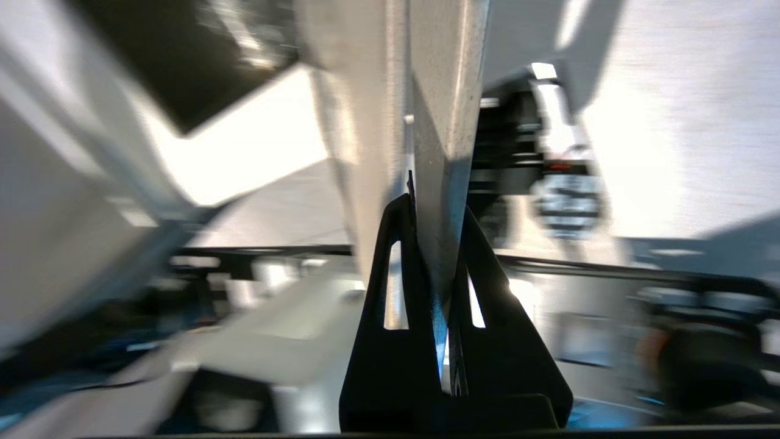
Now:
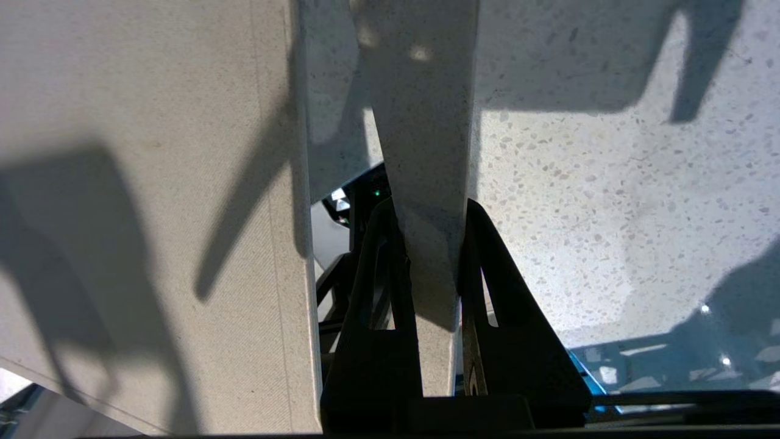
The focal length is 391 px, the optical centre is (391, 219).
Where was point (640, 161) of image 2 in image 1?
[691, 89]
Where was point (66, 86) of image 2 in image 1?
out of view
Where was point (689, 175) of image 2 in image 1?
[721, 105]
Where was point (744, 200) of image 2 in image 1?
[756, 131]
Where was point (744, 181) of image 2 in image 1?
[757, 116]
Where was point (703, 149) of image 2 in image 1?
[733, 87]
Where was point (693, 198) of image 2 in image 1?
[722, 122]
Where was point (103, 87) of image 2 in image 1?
out of view
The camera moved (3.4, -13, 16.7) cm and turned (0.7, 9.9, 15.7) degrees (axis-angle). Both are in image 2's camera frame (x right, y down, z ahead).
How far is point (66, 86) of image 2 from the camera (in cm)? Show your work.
Match in image 1: out of view, so can't triangulate
Depth by eye ≈ 16.1 cm
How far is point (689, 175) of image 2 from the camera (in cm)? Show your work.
Match in image 1: (721, 105)
Lens distortion: small
Without the rotation = (721, 105) rotated by (-0.7, -9.9, -15.7) degrees = (583, 55)
Shift in y = 55 − 175 = -120 px
Pixels from centre = 55 − 219 = -164 px
Depth = (focal length × move down − pixels from centre × move ahead) ÷ shift = (391 × (-13) − (-164) × 16.7) ÷ (-120) = (-5083 − (-2738.8)) ÷ (-120) = -2344.2 ÷ (-120) = 19.5 cm
